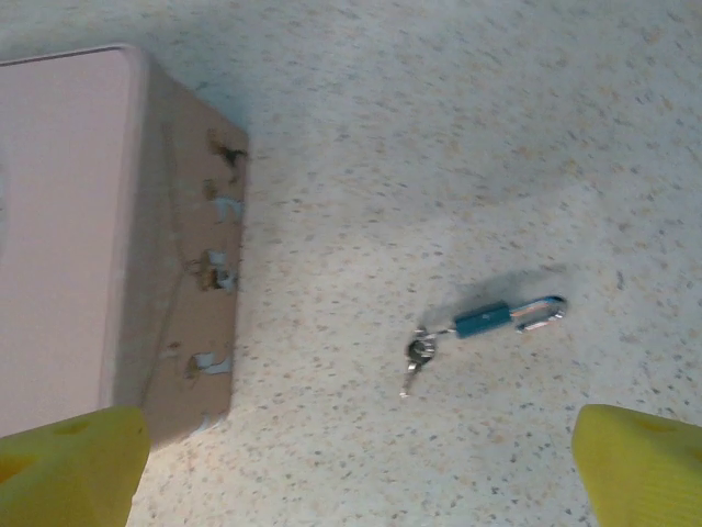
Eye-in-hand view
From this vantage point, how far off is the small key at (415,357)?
21.1 cm
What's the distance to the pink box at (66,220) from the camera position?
17.3 cm
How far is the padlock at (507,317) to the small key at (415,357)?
4.8 cm
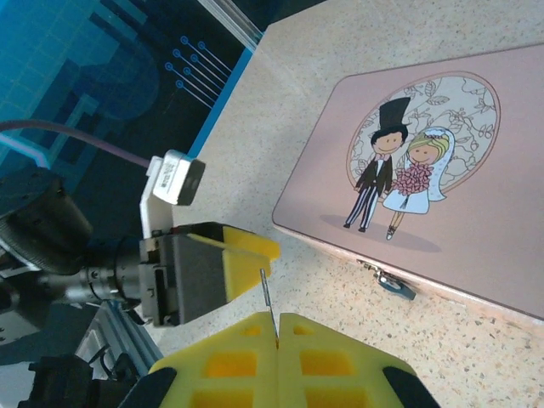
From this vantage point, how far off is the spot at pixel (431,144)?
24.1 cm
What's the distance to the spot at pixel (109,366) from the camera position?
59.6 cm
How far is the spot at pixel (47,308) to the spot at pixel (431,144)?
33.8 cm
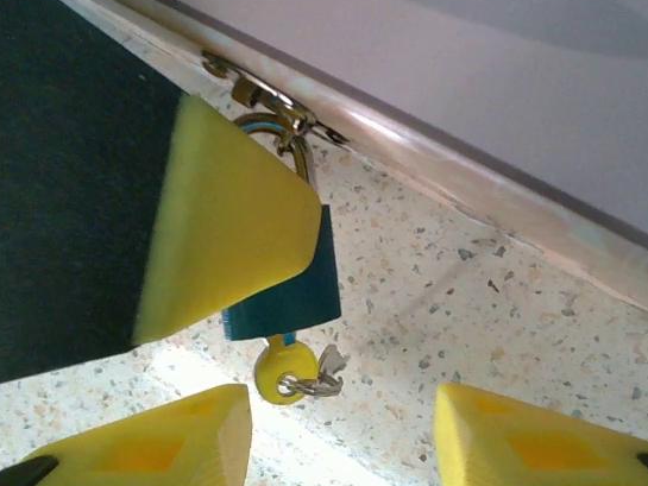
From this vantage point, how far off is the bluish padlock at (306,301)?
9.6 cm
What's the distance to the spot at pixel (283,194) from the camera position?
7.9 cm
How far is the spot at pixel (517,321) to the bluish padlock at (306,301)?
6.9 cm
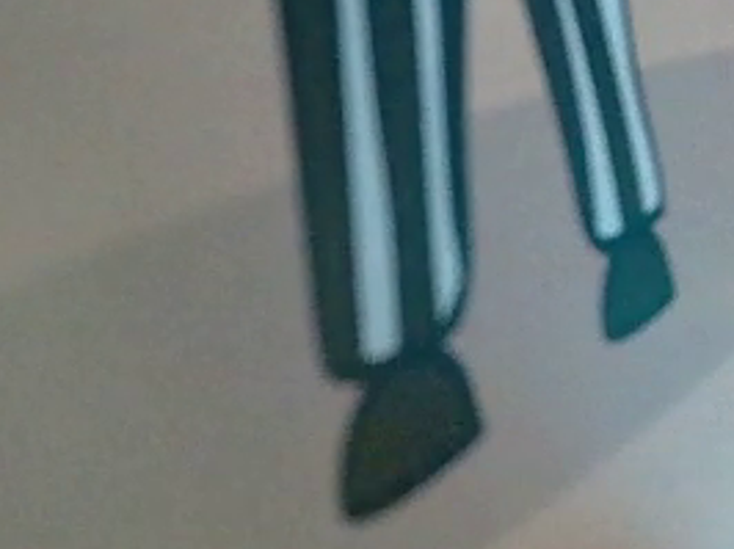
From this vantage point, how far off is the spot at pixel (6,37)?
3.3 cm
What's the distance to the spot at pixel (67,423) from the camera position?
3.3 cm
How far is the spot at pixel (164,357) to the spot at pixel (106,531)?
0.6 cm
